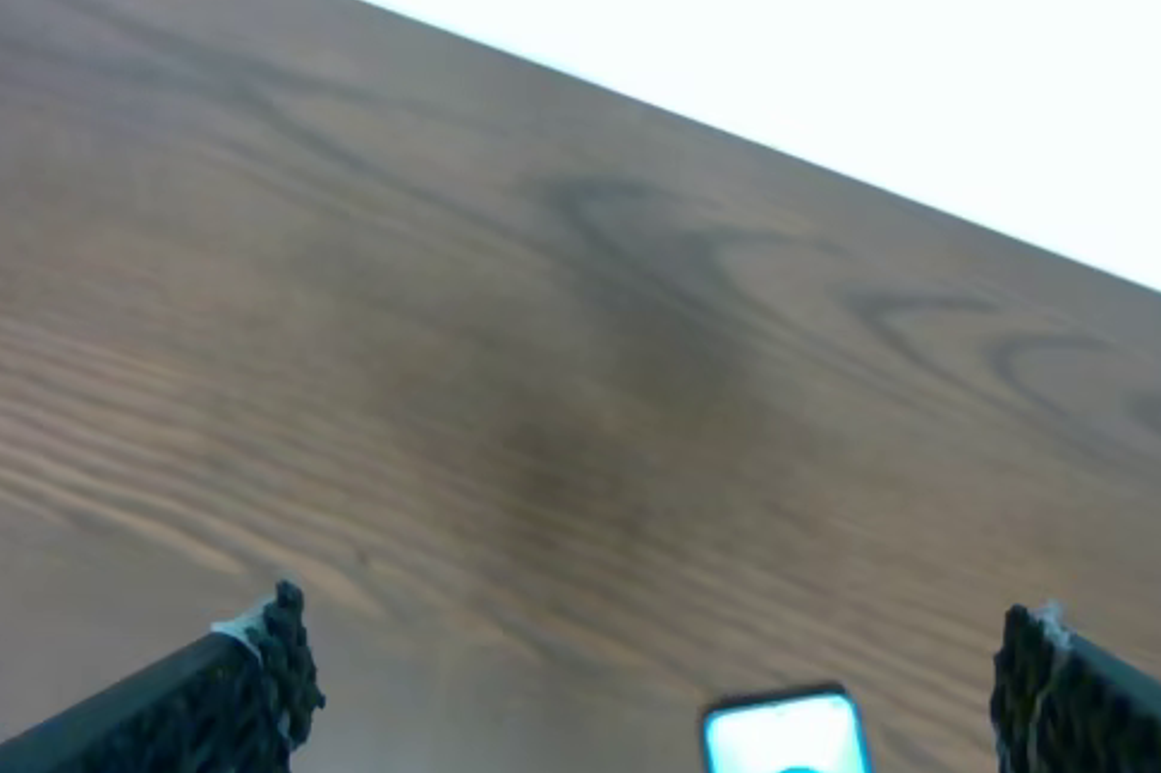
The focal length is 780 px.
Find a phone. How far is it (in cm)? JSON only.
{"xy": [786, 747], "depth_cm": 34.9}
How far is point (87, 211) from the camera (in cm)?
38.6
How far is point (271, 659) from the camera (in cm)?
9.3
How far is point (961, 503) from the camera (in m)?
0.436
